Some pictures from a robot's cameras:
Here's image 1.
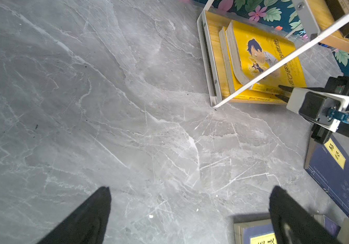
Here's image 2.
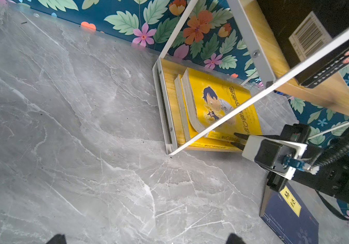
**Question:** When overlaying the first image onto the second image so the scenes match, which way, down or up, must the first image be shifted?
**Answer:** down

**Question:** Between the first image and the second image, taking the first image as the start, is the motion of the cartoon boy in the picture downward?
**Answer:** yes

